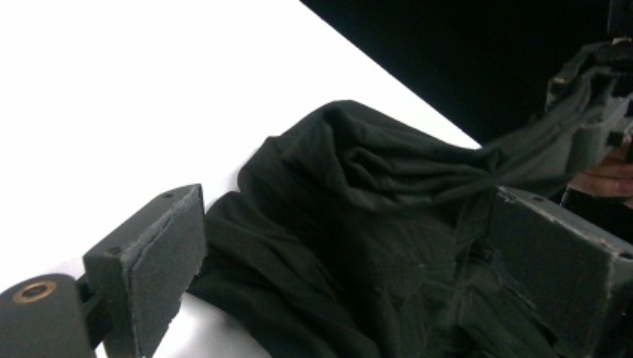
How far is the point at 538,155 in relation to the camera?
0.151 m

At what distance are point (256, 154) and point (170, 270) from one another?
0.133 metres

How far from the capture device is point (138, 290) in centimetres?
6.1

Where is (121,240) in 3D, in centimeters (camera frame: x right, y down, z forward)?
(-3.8, 1.2, 6.2)

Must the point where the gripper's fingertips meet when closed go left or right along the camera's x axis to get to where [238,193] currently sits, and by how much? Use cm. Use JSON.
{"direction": "left", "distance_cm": 5.2}

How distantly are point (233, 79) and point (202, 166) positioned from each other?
0.320ft

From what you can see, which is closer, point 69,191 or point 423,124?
point 69,191

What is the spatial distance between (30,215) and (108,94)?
8.4 centimetres

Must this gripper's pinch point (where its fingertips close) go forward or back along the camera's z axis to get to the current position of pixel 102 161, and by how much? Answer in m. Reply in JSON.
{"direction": "forward", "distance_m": 0.038}

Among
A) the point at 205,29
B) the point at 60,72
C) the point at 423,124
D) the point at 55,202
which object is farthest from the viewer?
the point at 423,124

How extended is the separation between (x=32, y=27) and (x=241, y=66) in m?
0.130

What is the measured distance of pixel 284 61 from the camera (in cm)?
30.8

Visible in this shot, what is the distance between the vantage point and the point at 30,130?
0.473 feet

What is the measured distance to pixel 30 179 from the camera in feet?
0.429

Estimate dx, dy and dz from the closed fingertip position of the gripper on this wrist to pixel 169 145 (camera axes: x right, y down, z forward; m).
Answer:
(-0.090, -0.026, 0.063)

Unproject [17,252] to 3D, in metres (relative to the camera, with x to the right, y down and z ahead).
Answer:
(-0.105, 0.026, 0.113)

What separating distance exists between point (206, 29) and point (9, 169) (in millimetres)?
199

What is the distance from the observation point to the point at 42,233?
0.394 feet

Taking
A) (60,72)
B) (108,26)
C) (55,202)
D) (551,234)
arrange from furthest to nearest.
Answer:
(108,26)
(60,72)
(55,202)
(551,234)

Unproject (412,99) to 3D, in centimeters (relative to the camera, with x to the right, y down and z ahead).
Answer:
(12.1, -10.1, 40.6)

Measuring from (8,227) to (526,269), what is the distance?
0.548 feet

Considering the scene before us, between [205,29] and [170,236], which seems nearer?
[170,236]

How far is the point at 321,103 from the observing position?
0.947ft

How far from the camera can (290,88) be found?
0.915ft

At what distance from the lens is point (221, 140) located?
19.8cm

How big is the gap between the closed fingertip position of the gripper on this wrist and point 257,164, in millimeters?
93

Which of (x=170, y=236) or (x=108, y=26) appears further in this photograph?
(x=108, y=26)
